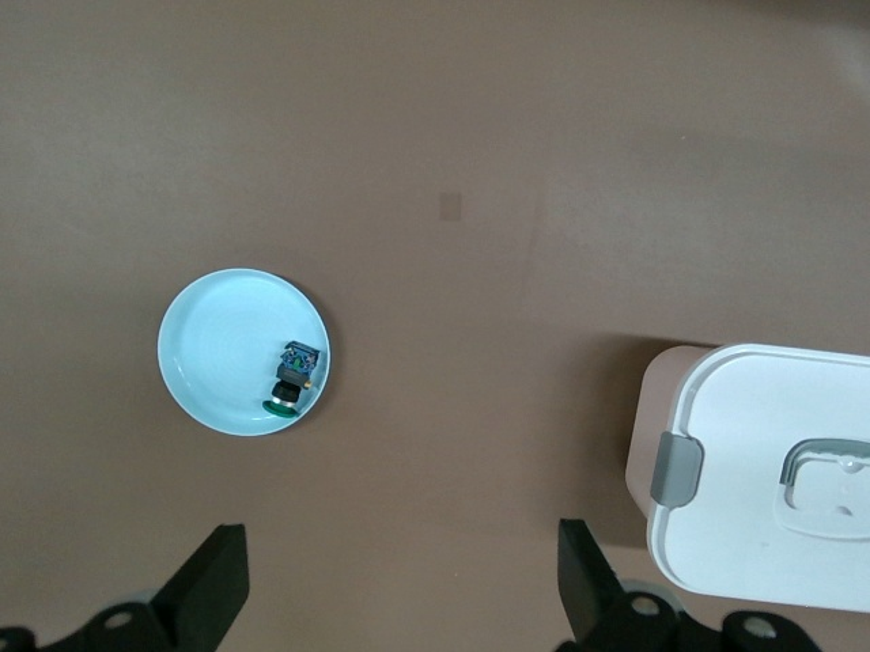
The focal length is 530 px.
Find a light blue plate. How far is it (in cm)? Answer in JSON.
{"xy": [227, 326], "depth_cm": 57.7}
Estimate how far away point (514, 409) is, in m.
0.604
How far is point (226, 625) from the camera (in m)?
0.136
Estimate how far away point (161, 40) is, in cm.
53.1
